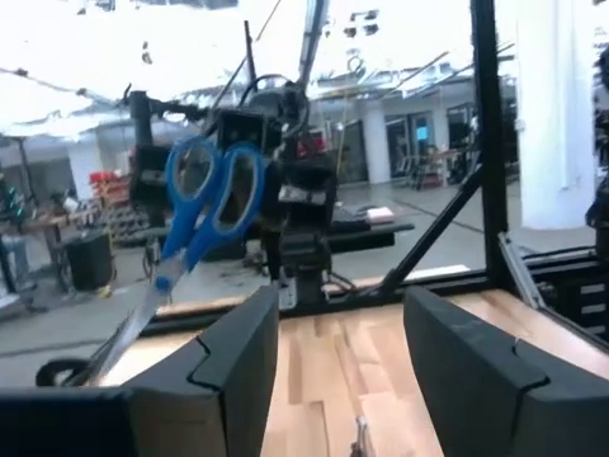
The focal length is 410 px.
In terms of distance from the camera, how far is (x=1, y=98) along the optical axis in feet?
11.819

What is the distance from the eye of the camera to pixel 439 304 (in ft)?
0.301

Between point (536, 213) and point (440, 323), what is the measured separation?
3.971m

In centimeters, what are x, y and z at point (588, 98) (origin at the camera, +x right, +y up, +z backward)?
(228.9, 105.1, -328.8)

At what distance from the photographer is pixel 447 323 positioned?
82 mm

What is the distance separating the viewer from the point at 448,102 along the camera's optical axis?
13.786 feet

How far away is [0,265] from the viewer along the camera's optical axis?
343.8 centimetres

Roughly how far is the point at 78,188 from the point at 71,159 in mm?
270

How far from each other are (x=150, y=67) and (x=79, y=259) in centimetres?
179.5

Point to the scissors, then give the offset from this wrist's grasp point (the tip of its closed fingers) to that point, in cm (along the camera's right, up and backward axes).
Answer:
(201, 202), offset (-7.4, 3.6, -14.6)

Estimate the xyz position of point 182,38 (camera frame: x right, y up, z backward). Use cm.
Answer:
(-109.8, 170.1, -368.2)

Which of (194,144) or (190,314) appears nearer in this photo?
(194,144)

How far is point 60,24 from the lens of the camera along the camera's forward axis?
3.528 m

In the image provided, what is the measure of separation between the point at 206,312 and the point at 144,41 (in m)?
3.669

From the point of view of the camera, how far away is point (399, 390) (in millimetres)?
465

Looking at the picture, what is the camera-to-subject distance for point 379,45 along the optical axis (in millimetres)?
4084

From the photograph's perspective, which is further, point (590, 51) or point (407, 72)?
point (407, 72)

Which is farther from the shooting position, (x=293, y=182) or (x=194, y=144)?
(x=293, y=182)
